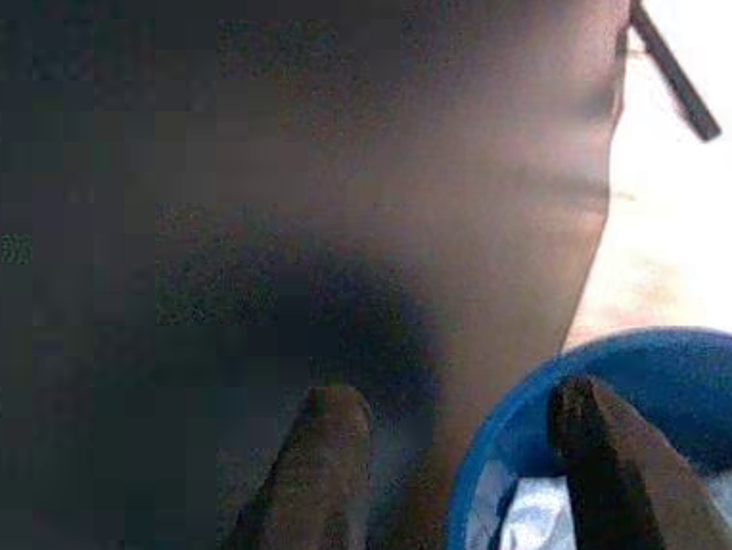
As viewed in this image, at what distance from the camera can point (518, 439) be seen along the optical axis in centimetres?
51.7

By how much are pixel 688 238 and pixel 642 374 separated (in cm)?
37.5

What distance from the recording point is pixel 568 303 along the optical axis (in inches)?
30.34

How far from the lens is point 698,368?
522mm

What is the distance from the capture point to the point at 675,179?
2.948 ft

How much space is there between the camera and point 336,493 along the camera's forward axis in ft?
0.259

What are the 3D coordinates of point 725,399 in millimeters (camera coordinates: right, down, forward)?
(255, 88, 537)

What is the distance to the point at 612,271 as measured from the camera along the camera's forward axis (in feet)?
2.781

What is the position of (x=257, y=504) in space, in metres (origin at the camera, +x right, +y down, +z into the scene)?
(-0.011, 0.023, 0.078)

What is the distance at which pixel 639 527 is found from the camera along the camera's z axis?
7.4cm

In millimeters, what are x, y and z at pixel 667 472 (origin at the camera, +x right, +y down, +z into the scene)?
(32, 21, 81)

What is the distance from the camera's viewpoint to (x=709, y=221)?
0.856m

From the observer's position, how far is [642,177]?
911 mm
